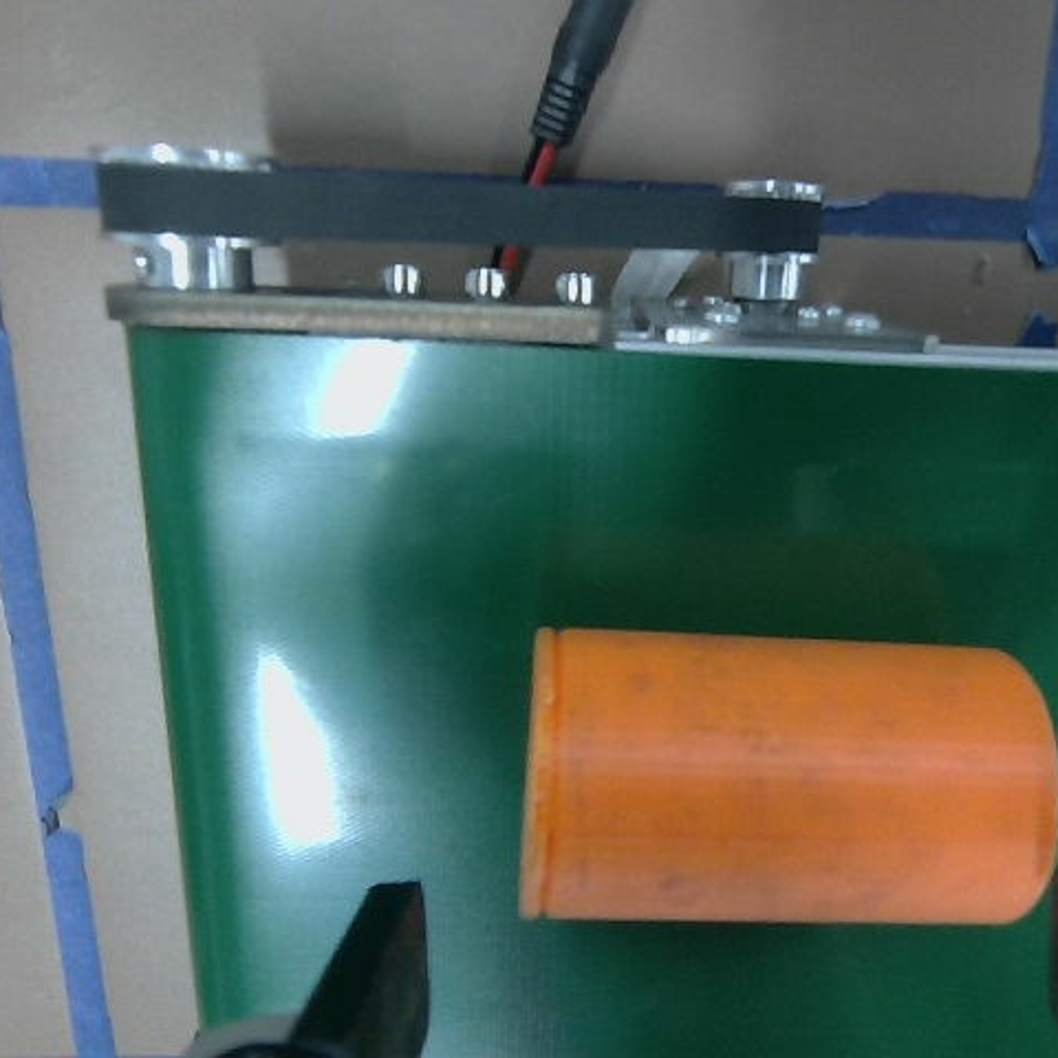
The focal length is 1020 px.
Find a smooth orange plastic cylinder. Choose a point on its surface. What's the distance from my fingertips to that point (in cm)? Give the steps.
Where the fingertips would meet: at (729, 899), depth ≈ 16.0 cm
Smooth orange plastic cylinder: at (719, 776), depth ≈ 15.4 cm
Ahead = object depth - fingertip depth = 15.4 - 16.0 = -0.6 cm
Right of the fingertips ≈ -0.2 cm
Down from the fingertips ≈ -2.1 cm
Distance = √(ahead² + right² + down²) = √((-0.6)² + (-0.2)² + (-2.1)²) = 2.2 cm
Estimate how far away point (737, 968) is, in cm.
20.4
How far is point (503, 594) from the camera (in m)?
0.179
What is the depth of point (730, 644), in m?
0.173
